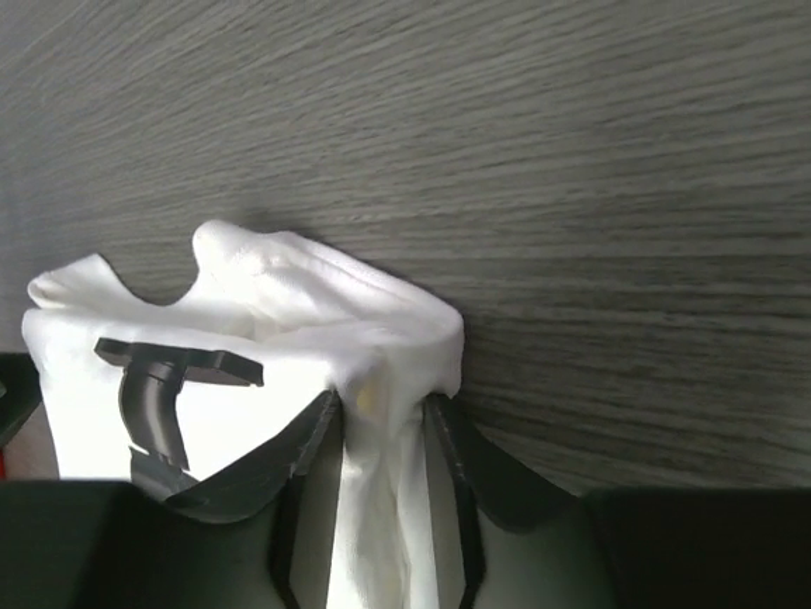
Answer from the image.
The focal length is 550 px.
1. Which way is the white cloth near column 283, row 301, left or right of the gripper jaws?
Left.
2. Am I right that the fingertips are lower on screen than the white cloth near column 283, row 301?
Yes.
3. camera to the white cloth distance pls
0.172 m.
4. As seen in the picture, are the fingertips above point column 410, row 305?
No.
